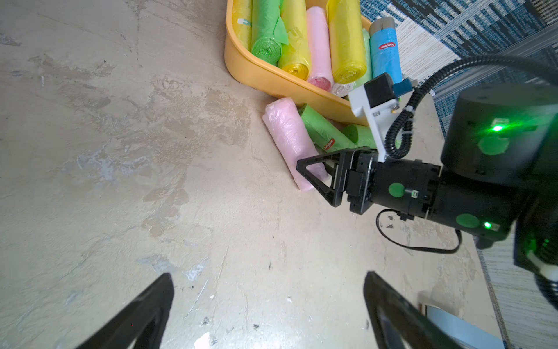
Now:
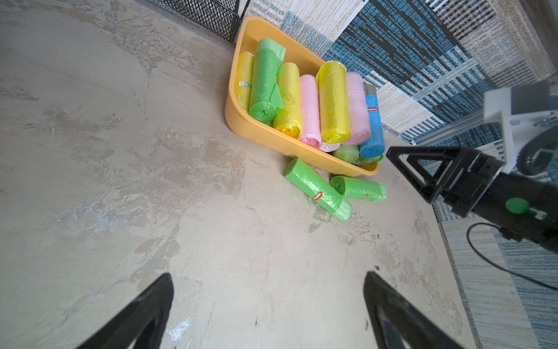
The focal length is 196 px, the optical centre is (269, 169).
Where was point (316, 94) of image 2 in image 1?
[326, 28]
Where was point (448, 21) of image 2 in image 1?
out of view
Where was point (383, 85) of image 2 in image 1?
[401, 22]
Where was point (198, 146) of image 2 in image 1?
[198, 95]
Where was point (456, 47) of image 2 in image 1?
out of view
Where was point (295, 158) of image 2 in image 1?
[303, 105]
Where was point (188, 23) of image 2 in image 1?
out of view
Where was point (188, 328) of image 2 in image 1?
[203, 270]
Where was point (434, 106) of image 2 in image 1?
[459, 44]
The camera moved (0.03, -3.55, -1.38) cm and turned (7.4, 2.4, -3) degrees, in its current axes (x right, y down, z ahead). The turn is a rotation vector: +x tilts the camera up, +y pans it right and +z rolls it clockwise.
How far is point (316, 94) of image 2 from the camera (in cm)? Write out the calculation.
Same point in image 1: (326, 28)
Lens distortion: small, but non-square pixels can throw off triangulation
Estimated depth ≈ 35.2 cm
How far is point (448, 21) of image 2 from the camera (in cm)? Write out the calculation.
Same point in image 1: out of view, so can't triangulate
Estimated depth ≈ 40.3 cm
